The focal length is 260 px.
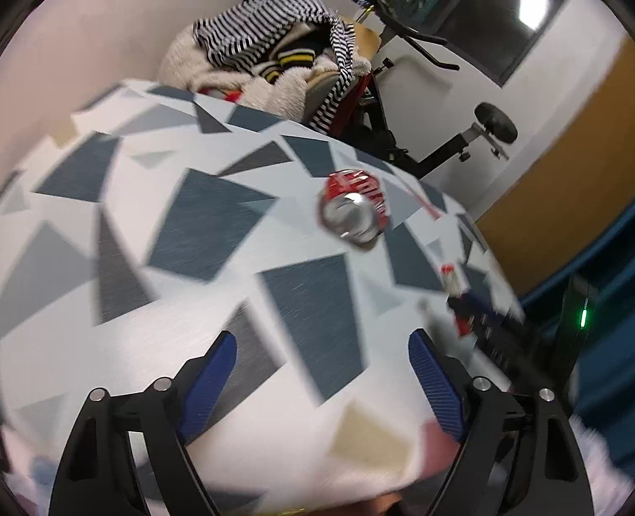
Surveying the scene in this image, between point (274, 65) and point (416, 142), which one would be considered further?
point (416, 142)

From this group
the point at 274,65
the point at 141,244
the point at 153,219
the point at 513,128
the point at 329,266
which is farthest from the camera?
the point at 513,128

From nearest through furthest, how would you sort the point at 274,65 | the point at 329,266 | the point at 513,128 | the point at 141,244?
the point at 141,244 → the point at 329,266 → the point at 274,65 → the point at 513,128

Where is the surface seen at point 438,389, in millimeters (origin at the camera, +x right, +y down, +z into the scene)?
(47, 51, 82)

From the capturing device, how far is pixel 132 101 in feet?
0.964

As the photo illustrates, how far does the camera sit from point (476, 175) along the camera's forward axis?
3.444 feet

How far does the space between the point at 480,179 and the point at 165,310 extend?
1349mm

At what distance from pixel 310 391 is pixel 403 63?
4.834ft

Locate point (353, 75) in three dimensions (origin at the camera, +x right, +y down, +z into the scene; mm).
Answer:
(112, -585, 663)

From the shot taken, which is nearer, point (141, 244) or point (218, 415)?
point (218, 415)

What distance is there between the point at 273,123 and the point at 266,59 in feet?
1.186

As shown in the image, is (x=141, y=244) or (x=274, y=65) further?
(x=274, y=65)

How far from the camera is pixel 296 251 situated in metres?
0.266

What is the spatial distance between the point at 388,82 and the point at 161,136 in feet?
4.211

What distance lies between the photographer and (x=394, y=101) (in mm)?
1137

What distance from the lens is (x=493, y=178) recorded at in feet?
3.285

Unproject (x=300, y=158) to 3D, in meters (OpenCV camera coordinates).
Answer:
(-0.028, -0.160, 0.391)

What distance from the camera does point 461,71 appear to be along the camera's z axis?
856 mm

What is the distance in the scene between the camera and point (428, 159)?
0.939m

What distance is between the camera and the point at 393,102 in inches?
45.02

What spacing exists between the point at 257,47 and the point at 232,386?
2.689ft

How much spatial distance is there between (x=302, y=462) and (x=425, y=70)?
1.488 metres

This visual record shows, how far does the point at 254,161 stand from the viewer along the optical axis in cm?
33.2
